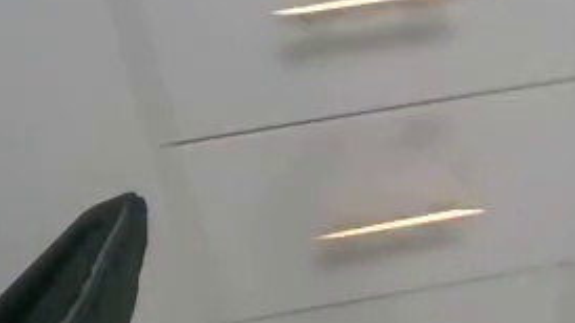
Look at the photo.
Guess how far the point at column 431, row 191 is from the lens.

The point at column 431, row 191 lies at roughly 70.8 centimeters from the camera.

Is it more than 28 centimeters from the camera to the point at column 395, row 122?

Yes.

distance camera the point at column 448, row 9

The distance from the camera to the point at column 448, row 9 is 61.9 centimeters.

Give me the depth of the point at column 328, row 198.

In camera coordinates, the point at column 328, row 198 has a depth of 70.2 centimeters.

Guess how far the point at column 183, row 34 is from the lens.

Along the camera's viewing axis, the point at column 183, row 34 is 61.1 centimeters out.

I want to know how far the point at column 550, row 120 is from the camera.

Seen from the camera, the point at column 550, row 120 lies at a depth of 68.2 centimeters.

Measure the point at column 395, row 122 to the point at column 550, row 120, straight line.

The point at column 395, row 122 and the point at column 550, row 120 sit about 16.3 centimeters from each other.

